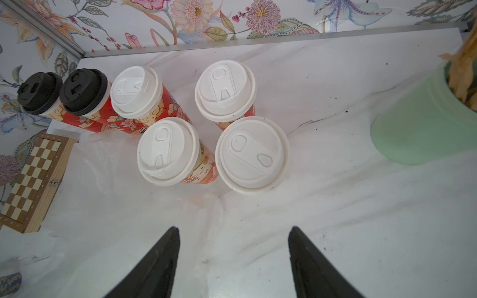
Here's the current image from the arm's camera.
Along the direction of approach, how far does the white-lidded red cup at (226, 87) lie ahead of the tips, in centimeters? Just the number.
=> 16.4
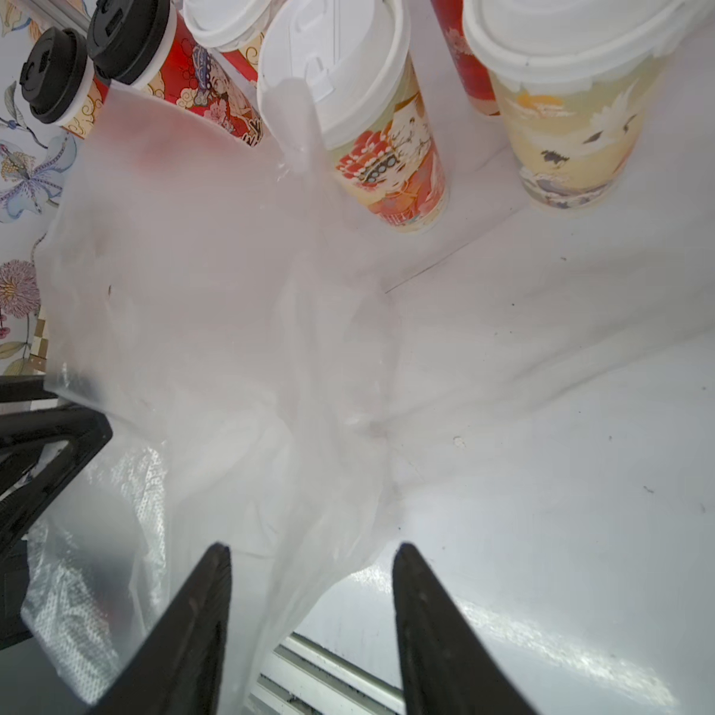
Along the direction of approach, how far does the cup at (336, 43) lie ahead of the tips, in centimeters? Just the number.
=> 17.5
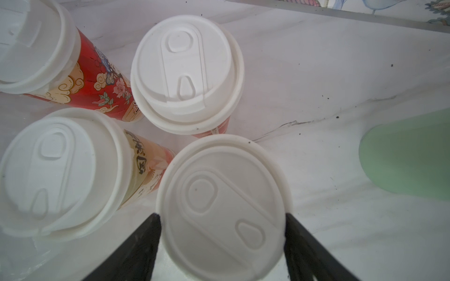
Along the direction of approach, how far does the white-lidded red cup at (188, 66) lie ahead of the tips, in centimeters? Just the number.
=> 5.3
